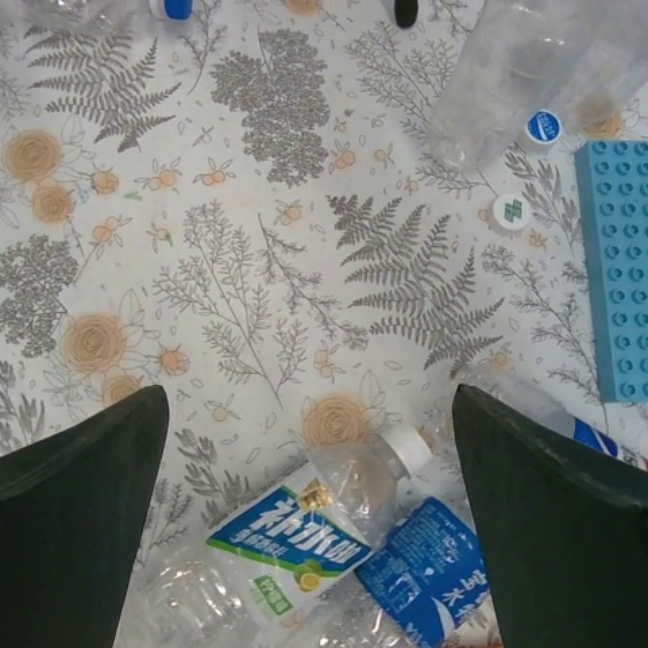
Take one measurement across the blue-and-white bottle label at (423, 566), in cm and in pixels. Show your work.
Actual span ≈ 5.8 cm
Opposite edges: (390, 534), (468, 611)
Apparent span = √((468 − 390)² + (611 − 534)²) = 110 px
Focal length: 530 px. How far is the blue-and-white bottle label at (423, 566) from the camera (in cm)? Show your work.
Distance = focal length × actual span / apparent span = 530 × 5.8 / 110 = 27.9 cm
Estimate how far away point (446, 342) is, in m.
0.369
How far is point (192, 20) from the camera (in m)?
0.407
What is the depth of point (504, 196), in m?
0.379
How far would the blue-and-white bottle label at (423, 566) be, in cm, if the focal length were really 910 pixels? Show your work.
Distance = focal length × actual span / apparent span = 910 × 5.8 / 110 = 48.0 cm
